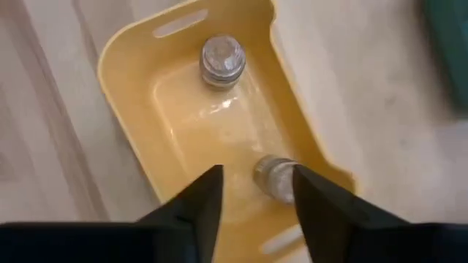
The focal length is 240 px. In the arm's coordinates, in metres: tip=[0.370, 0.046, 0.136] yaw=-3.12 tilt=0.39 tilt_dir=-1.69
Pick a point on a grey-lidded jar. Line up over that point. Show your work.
Grey-lidded jar: pixel (223, 53)
Where the gripper would land: (238, 153)
Offset right in the image ≈ -0.016 m
Offset up in the image ≈ 0.082 m
Image right, in the arm's axes = (cos(yaw), sin(yaw)) = (cos(-3.12), sin(-3.12)) = (-1.000, -0.022)
Image up, in the arm's axes = (-sin(yaw), cos(yaw)) = (0.022, -1.000)
Move = offset right * image right + offset up * image up = -0.016 * (-1.000, -0.022) + 0.082 * (0.022, -1.000) = (0.018, -0.082) m
New position = tip + move = (0.370, 0.046) + (0.018, -0.082) = (0.388, -0.036) m
Length of the move = sqrt(0.018^2 + (-0.082)^2) = 0.084 m
Lined up before moving (within 0.02 m)? 0.084 >= 0.02, so no
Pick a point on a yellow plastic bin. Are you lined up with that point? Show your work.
Yellow plastic bin: pixel (195, 127)
Where the gripper would land: (238, 153)
Offset right in the image ≈ -0.044 m
Offset up in the image ≈ 0.027 m
Image right, in the arm's axes = (cos(yaw), sin(yaw)) = (cos(-3.12), sin(-3.12)) = (-1.000, -0.022)
Image up, in the arm's axes = (-sin(yaw), cos(yaw)) = (0.022, -1.000)
Move = offset right * image right + offset up * image up = -0.044 * (-1.000, -0.022) + 0.027 * (0.022, -1.000) = (0.045, -0.026) m
New position = tip + move = (0.370, 0.046) + (0.045, -0.026) = (0.415, 0.020) m
Length of the move = sqrt(0.045^2 + (-0.026)^2) = 0.052 m
Lined up (within 0.02 m)? 0.052 >= 0.02, so no
